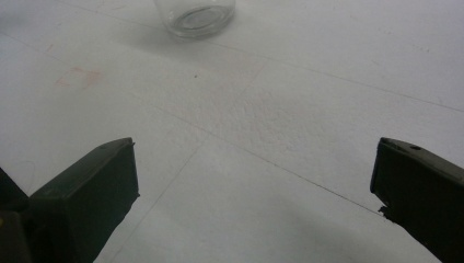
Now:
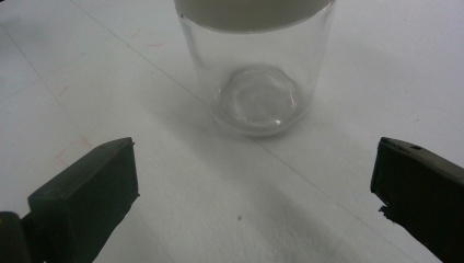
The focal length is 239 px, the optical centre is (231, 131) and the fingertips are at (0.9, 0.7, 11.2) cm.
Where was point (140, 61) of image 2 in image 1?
[109, 19]
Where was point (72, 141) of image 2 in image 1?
[67, 71]
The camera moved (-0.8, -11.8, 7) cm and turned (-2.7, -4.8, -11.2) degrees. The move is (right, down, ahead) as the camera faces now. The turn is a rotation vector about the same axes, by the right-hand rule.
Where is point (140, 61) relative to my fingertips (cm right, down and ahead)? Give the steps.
In image 1: (109, 19)
Lens distortion: small
Without the rotation = (109, 19) rotated by (2.7, 4.8, 11.2) degrees = (155, -10)
Shift in y = -10 - 61 = -71 px
Pixels from centre = -10 - 131 = -141 px
Depth = (focal length * move down - pixels from centre * move ahead) / shift = (239 * (-11.8) - (-141) * 7) / (-71) = (-2820.2 - (-987)) / (-71) = -1833.2 / (-71) = 25.8 cm
Right of the camera = (x - centre x) * depth / focal length = (140 - 231) * 25.8 / 239 = -9.8 cm
Down from the camera = (y - centre y) * depth / focal length = (61 - 131) * 25.8 / 239 = -7.6 cm
From the fingertips = (right, down, depth) - fingertips = (-9.8, -7.6, 25.8) - (0.9, 0.7, 11.2) = (-10.7, -8.3, 14.6) cm
Between the fingers? no
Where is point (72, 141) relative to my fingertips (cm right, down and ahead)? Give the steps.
In image 1: (67, 71)
Lens distortion: small
Without the rotation = (67, 71) rotated by (2.7, 4.8, 11.2) degrees = (108, 34)
Shift in y = 34 - 141 = -107 px
Pixels from centre = 34 - 131 = -97 px
Depth = (focal length * move down - pixels from centre * move ahead) / shift = (239 * (-11.8) - (-97) * 7) / (-107) = (-2820.2 - (-679)) / (-107) = -2141.2 / (-107) = 20.0 cm
Right of the camera = (x - centre x) * depth / focal length = (72 - 231) * 20.0 / 239 = -13.3 cm
Down from the camera = (y - centre y) * depth / focal length = (141 - 131) * 20.0 / 239 = 0.8 cm
From the fingertips = (right, down, depth) - fingertips = (-13.3, 0.8, 20.0) - (0.9, 0.7, 11.2) = (-14.2, 0.1, 8.8) cm
Between the fingers? no
